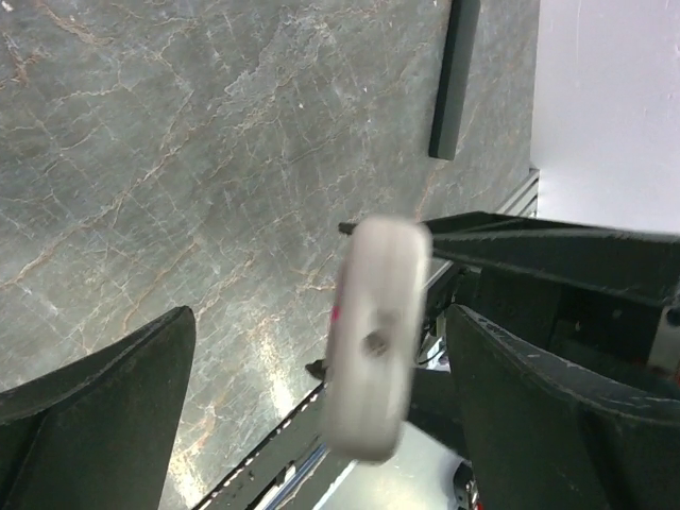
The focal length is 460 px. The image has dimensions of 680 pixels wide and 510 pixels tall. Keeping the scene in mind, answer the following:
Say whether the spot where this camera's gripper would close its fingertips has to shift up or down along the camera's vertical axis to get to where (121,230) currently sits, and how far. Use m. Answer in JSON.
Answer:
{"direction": "up", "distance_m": 0.031}

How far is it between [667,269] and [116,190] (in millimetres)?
223

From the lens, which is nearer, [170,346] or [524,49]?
[170,346]

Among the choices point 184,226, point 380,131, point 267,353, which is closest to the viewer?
point 184,226

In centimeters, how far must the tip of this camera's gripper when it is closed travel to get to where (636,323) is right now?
11.4

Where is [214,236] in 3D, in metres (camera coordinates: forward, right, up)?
(0.268, -0.074, 0.011)

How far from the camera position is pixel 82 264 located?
21.1 cm

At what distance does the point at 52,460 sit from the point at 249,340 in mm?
244

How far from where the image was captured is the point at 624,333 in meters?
0.169

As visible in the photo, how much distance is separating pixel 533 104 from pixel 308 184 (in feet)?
1.643

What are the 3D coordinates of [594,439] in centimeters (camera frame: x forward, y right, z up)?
(6.8, 3.7, -2.7)

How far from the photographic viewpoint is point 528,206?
2.417 feet

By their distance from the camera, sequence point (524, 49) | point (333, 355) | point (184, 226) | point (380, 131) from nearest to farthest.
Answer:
1. point (333, 355)
2. point (184, 226)
3. point (380, 131)
4. point (524, 49)

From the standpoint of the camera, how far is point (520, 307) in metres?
0.200

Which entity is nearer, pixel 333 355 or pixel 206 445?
pixel 333 355

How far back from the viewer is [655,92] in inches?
23.36

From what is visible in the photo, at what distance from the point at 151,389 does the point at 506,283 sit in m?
0.157

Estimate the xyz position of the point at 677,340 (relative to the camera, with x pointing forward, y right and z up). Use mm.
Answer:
(153, 111, -28)

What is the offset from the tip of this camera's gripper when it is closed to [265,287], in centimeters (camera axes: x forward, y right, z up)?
(16.2, -4.4, -0.3)

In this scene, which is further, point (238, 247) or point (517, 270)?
point (238, 247)

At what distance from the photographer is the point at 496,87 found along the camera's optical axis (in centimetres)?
54.1

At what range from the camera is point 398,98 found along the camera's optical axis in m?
0.387

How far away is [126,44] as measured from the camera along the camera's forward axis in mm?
205

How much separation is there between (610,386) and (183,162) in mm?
218

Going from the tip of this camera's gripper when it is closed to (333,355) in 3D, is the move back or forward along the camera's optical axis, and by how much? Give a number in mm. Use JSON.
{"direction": "back", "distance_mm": 41}

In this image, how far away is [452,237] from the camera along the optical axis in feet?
0.588

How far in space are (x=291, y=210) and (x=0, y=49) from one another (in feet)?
0.594
